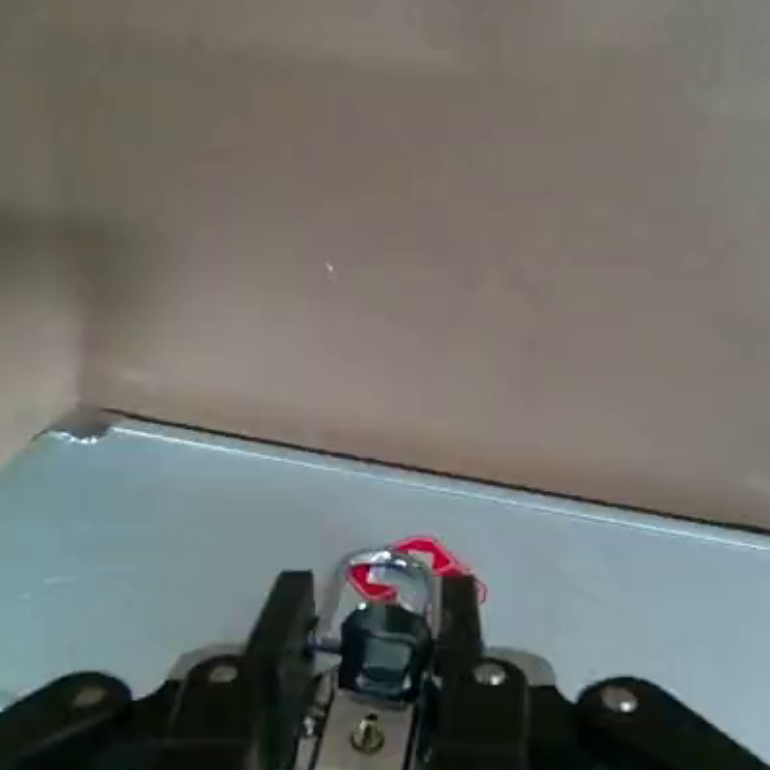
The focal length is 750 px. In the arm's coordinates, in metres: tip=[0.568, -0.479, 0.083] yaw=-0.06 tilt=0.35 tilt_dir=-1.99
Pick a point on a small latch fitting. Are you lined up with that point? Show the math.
Small latch fitting: pixel (384, 631)
Going straight down, the gripper lands at: (379, 613)
Offset right in the picture: about 0.005 m
Offset up in the picture: about 0.013 m (as if seen from straight overhead; perspective puts the point's pixel below the landing spot)
Picture right, in the arm's axes = (cos(yaw), sin(yaw)) = (cos(-0.06), sin(-0.06)) = (0.998, -0.060)
Picture up, in the arm's axes = (-sin(yaw), cos(yaw)) = (0.060, 0.998)
Move = offset right * picture right + offset up * picture up = 0.005 * (0.998, -0.060) + 0.013 * (0.060, 0.998) = (0.006, 0.013) m
Target = tip + move = (0.568, -0.479) + (0.006, 0.013) = (0.574, -0.466) m
Length of the move = sqrt(0.006^2 + 0.013^2) = 0.014 m
Lined up (within 0.02 m)? 0.014 < 0.02, so yes
